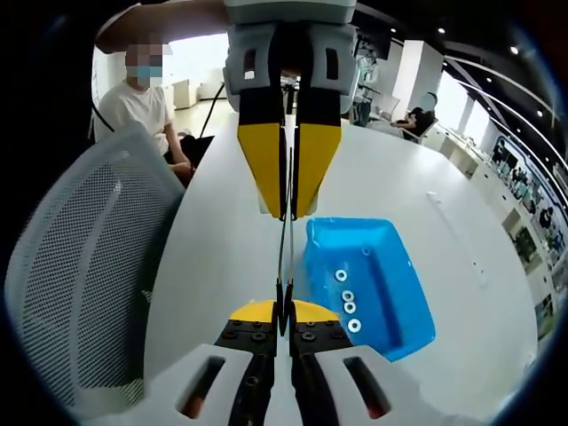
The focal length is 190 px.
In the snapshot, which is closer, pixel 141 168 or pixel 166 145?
pixel 141 168

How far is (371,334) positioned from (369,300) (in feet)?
0.143

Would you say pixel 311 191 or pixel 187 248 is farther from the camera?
pixel 187 248

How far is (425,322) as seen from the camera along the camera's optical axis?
5.35 inches

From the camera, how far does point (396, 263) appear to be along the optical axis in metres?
0.203

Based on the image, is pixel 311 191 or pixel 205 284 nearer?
pixel 311 191

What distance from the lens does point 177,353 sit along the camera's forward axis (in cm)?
12.8

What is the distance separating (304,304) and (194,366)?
0.071m

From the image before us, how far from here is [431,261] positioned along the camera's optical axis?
0.823 ft

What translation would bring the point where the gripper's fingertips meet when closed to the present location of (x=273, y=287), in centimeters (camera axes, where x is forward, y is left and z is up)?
(7.6, 1.9, -1.8)

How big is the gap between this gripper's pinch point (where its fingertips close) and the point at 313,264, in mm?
74

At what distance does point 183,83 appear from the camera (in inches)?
101.86

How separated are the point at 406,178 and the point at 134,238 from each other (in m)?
0.610

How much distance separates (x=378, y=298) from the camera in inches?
7.85

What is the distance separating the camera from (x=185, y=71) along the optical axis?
8.935 feet

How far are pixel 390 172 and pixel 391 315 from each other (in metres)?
0.386

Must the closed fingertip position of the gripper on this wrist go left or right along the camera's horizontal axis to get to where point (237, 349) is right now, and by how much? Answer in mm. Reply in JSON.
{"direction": "left", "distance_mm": 23}

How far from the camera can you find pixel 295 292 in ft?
0.659

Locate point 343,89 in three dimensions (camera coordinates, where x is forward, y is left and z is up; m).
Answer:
(0.077, -0.029, 0.066)

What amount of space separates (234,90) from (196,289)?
19.7 centimetres

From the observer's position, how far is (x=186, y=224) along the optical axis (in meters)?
0.245

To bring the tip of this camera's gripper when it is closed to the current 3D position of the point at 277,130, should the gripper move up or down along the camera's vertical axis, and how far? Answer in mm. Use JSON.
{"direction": "up", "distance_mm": 101}

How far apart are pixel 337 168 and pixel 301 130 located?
1.158 feet

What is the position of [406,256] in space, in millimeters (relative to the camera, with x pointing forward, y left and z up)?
(189, -142, -48)

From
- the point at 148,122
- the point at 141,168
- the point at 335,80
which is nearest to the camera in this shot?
the point at 335,80

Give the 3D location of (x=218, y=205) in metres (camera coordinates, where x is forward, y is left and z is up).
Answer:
(0.281, 0.107, 0.018)

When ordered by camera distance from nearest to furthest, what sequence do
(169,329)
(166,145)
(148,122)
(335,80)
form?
(335,80) → (169,329) → (148,122) → (166,145)
